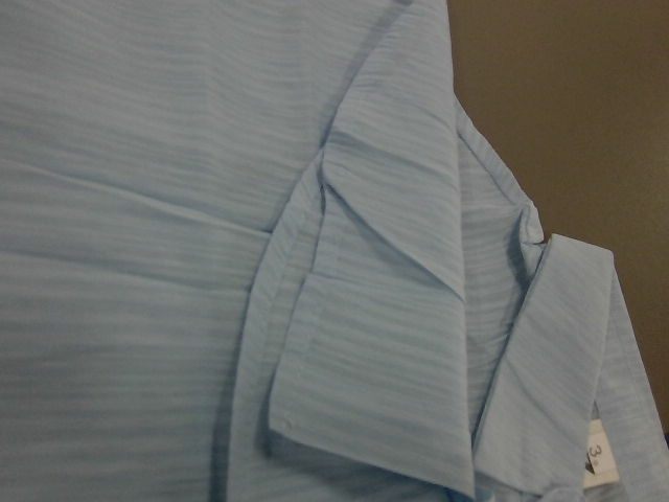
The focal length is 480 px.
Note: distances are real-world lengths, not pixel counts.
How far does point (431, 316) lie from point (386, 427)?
0.165 feet

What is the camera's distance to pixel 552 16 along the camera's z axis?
0.309 meters

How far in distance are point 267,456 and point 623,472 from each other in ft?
0.520

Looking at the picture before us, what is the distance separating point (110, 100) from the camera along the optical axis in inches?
6.77

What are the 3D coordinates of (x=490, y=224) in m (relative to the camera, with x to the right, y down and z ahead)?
(0.073, -0.012, 0.228)

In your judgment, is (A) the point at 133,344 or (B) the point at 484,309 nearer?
(A) the point at 133,344

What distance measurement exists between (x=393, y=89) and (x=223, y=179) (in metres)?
0.097

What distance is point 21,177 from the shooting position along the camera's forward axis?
0.498ft

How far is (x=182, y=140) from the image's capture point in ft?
0.582

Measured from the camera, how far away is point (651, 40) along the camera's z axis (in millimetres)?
355

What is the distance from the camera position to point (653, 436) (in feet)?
0.725

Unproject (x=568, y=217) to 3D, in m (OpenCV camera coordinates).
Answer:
(0.122, -0.017, 0.254)

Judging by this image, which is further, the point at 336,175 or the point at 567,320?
the point at 567,320

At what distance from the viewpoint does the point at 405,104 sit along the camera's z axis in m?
0.227

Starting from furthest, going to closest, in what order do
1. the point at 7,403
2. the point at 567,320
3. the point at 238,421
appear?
1. the point at 567,320
2. the point at 238,421
3. the point at 7,403

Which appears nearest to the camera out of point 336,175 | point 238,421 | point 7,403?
point 7,403

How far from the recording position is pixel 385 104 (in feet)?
0.730

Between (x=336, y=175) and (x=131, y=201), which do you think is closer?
(x=131, y=201)

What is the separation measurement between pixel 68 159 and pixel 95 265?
0.038 metres

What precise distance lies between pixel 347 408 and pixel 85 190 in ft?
0.370

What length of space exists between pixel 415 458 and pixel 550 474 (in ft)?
0.232

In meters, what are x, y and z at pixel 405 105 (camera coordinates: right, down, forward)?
(0.032, -0.068, 0.227)

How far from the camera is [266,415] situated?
0.155 m
